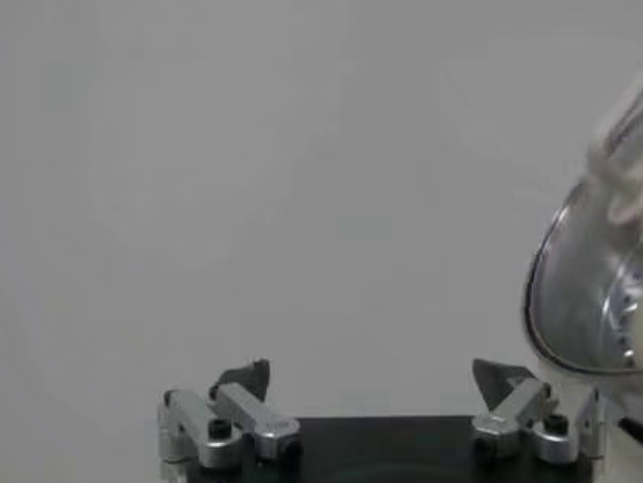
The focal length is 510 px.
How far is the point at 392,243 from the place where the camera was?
1.977 feet

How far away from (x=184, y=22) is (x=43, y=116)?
0.663 ft

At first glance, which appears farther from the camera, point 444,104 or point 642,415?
point 444,104

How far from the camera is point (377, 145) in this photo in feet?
1.935

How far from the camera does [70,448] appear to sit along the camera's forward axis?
2.178ft

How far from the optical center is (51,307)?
0.642m

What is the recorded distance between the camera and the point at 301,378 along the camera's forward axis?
63.1 centimetres

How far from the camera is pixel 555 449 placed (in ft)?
0.480

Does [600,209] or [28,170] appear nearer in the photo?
[600,209]

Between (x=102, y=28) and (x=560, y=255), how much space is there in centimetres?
55.7

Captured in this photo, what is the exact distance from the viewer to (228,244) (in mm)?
617

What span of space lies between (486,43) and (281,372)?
17.99 inches

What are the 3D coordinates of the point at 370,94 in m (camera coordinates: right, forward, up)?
(0.057, 0.584, 0.168)

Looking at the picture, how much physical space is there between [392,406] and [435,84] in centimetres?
39.2

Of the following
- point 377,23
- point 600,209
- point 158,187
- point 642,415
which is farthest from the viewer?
point 158,187

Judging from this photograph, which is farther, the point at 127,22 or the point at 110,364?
the point at 110,364

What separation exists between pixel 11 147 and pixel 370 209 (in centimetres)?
43.7

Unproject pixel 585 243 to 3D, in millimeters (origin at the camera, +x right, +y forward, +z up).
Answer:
(212, 396, -1)

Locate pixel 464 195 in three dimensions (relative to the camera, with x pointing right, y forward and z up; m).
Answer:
(0.169, 0.589, 0.054)

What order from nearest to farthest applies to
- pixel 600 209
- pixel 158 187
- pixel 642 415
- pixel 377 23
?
pixel 642 415, pixel 600 209, pixel 377 23, pixel 158 187

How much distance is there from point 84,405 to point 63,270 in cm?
17.4

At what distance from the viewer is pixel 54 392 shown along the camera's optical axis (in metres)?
0.655

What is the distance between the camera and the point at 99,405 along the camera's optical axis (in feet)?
2.145
